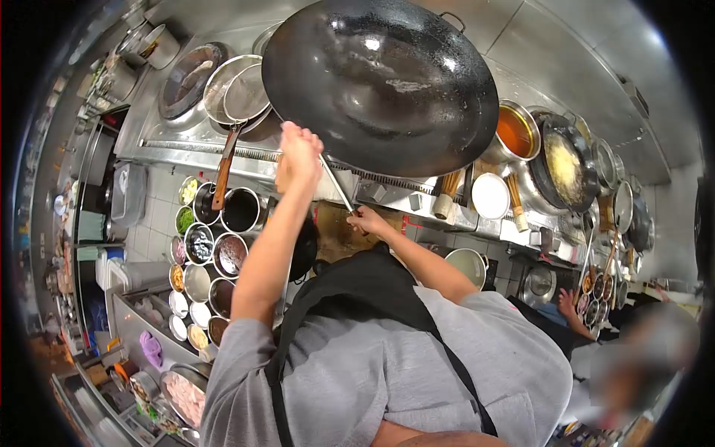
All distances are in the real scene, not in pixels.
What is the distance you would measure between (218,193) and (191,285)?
433 mm

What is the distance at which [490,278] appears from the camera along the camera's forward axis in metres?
1.613

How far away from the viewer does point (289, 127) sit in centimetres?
40.3

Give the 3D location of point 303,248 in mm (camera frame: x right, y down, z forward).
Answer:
(-380, 126, 1437)

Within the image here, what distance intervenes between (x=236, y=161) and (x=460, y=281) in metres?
0.885

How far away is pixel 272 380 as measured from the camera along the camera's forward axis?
0.588ft

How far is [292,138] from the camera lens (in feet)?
1.310

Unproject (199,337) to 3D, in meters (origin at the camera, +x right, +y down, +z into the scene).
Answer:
(-0.688, 0.458, 0.697)

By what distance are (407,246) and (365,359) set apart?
0.376 metres

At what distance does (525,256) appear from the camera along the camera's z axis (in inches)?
58.29

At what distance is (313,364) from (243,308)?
0.649ft

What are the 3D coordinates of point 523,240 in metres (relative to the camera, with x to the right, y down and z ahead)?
(0.677, 0.049, 0.799)

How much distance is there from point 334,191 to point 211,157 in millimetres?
604

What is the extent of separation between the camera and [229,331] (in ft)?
0.887

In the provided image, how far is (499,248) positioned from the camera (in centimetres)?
161.9

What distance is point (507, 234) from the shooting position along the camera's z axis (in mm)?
808

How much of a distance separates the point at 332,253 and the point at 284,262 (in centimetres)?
117.9

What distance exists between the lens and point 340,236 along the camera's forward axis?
170.1 centimetres
